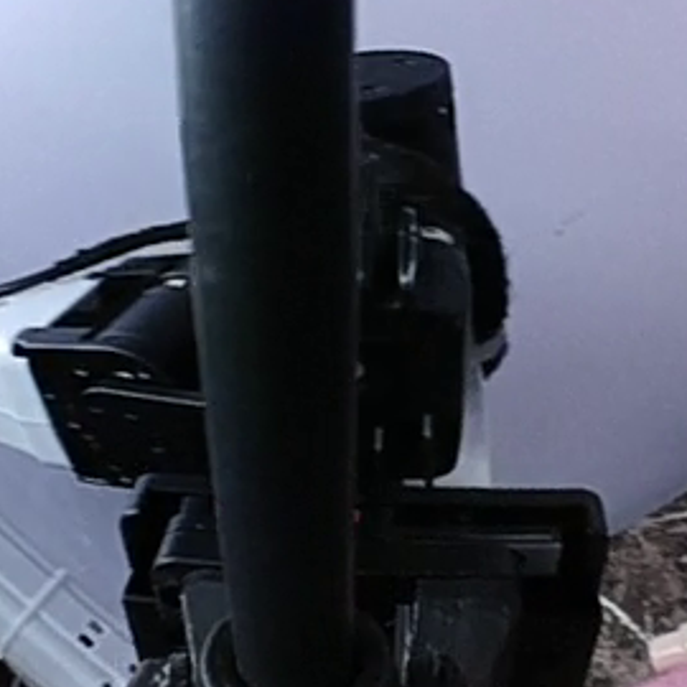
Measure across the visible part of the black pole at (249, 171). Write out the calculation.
True size: about 1.2 cm
Edge pixels: (186, 173), (354, 168)
Size in the image = sqrt((354 - 186)^2 + (173 - 168)^2) = 168 px
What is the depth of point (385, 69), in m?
0.224
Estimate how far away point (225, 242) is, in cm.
6.1
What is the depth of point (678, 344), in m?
0.608
